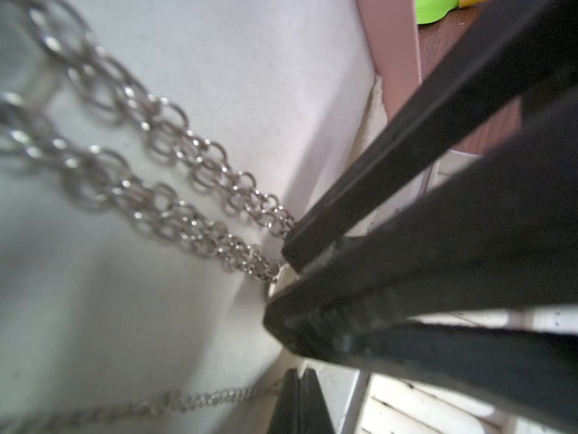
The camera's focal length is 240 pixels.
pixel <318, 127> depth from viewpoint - 0.10 metres
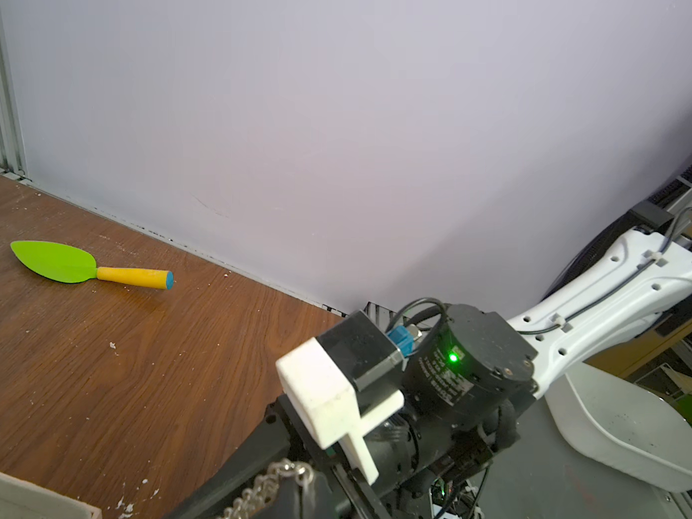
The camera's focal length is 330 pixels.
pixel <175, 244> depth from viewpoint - 0.61 metres
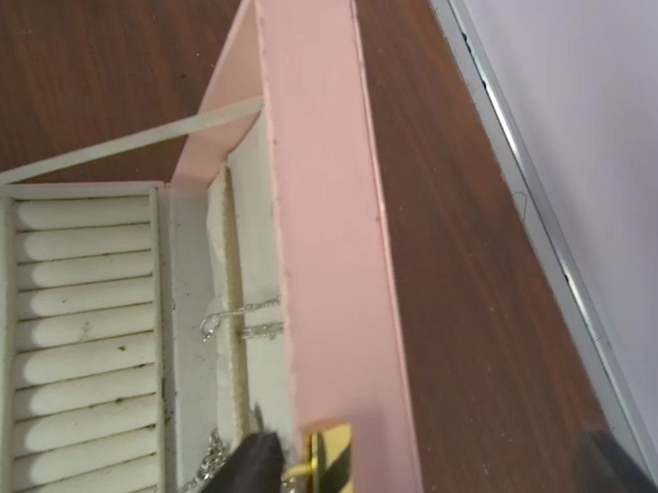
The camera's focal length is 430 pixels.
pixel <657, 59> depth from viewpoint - 0.23 metres
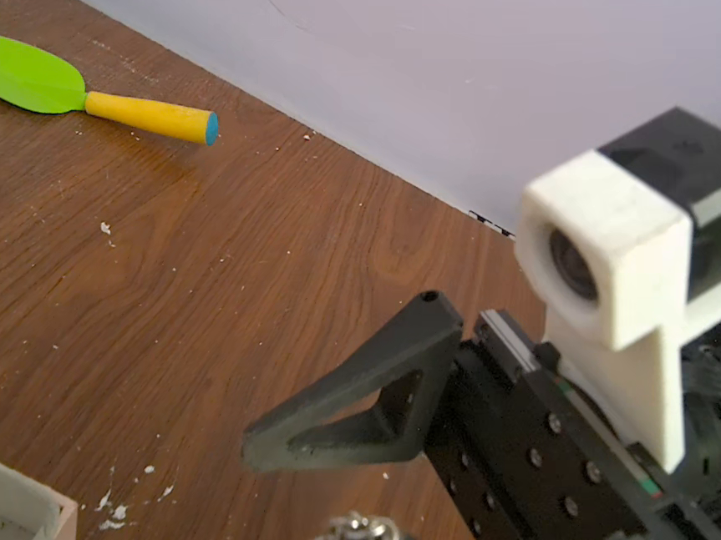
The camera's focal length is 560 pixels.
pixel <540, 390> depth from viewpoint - 0.17 metres
